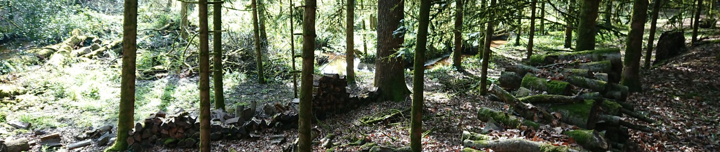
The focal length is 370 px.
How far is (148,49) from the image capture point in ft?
55.6

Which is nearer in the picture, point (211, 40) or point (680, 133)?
point (680, 133)

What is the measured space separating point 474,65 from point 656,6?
712cm

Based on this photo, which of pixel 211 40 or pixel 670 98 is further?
pixel 211 40

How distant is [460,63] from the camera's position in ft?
49.7

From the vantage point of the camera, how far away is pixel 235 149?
7.27 m

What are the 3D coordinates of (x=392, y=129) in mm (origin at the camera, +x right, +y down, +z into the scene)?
(657, 1100, 7656)

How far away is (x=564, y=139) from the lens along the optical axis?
220 inches

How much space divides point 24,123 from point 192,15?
36.4 ft

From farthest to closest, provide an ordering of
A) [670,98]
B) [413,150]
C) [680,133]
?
[670,98]
[680,133]
[413,150]

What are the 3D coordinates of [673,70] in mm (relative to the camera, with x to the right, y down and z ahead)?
(9739, -159, 11609)

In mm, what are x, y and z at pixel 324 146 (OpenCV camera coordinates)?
(-619, 1235, 6594)

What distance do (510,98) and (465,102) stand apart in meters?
2.30

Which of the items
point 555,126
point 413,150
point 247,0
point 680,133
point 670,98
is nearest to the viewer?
point 413,150

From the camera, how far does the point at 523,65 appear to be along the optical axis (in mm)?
8641

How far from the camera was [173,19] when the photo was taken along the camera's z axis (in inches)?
793

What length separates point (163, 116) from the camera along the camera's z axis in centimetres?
773

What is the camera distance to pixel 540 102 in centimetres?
676

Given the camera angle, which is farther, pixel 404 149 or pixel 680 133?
pixel 680 133

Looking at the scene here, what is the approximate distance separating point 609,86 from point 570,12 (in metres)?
3.41

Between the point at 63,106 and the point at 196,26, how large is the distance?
1089 centimetres

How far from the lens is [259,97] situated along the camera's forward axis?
11.9 metres

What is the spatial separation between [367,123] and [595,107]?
4.27 m
